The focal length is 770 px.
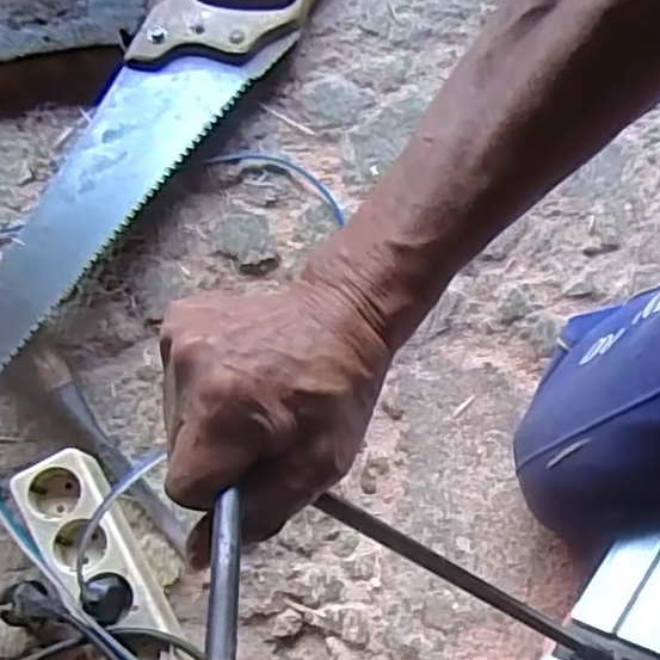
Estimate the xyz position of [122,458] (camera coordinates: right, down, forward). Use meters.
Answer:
(-0.159, 0.104, 0.616)

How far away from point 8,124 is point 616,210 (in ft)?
1.767

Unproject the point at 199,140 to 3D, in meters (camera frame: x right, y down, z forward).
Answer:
(-0.105, -0.155, 0.698)

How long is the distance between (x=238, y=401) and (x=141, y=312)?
406mm

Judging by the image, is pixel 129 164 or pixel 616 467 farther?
pixel 129 164

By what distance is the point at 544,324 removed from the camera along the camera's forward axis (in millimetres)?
633

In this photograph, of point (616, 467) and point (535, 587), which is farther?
point (535, 587)

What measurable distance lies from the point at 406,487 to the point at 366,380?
11.84 inches

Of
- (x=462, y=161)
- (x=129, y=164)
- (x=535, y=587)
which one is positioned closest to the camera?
(x=462, y=161)

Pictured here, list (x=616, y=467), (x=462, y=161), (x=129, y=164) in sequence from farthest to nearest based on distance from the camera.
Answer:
(x=129, y=164), (x=616, y=467), (x=462, y=161)

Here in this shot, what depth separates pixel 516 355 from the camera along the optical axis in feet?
2.060

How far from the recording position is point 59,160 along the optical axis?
72.8cm

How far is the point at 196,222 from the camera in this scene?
27.43 inches

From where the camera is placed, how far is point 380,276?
324 mm

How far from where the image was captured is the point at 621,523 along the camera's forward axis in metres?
0.481

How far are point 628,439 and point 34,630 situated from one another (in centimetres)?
45.5

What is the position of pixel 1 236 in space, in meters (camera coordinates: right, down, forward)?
(-0.273, -0.072, 0.710)

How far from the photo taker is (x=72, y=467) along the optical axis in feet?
1.916

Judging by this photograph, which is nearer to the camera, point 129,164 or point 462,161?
point 462,161

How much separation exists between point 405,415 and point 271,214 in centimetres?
21.3

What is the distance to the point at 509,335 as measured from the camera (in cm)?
63.4

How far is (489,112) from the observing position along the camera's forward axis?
1.048 feet

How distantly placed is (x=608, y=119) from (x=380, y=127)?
0.400m
